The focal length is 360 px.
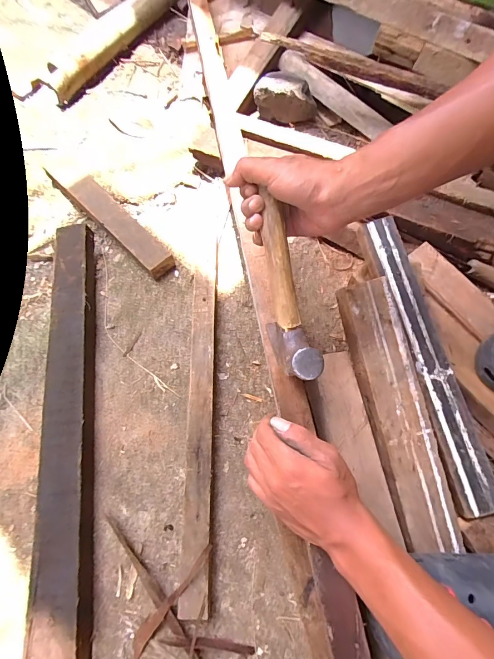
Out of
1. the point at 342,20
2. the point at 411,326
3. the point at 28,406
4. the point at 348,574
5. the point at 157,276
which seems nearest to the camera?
the point at 348,574

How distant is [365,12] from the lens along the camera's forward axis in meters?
0.648

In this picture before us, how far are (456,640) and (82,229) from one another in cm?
66.7

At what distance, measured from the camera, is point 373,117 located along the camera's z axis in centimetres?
69.1

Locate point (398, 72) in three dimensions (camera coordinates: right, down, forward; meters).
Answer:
(0.255, -0.432, 0.605)

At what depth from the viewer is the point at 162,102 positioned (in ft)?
2.603

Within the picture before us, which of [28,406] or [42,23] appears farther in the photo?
[42,23]

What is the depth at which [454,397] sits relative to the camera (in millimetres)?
455

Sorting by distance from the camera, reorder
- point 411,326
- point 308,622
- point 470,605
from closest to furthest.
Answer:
point 470,605
point 308,622
point 411,326

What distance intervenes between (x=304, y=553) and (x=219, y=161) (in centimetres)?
63.3

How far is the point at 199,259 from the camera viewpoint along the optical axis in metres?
0.598

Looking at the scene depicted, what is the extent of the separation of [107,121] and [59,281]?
16.73 inches

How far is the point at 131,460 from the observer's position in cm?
48.5

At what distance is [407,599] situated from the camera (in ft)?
0.871

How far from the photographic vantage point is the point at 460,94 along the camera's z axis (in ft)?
0.903

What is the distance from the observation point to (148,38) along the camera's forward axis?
86.5 cm

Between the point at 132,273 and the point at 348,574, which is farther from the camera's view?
the point at 132,273

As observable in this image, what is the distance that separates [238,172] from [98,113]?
614 mm

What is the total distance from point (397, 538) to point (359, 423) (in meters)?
0.130

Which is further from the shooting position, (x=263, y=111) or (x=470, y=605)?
(x=263, y=111)

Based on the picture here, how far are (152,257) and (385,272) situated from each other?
354 millimetres

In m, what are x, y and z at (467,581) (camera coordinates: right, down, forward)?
(0.215, 0.247, 0.352)

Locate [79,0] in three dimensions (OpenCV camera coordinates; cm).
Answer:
(-45.5, -89.3, 97.7)
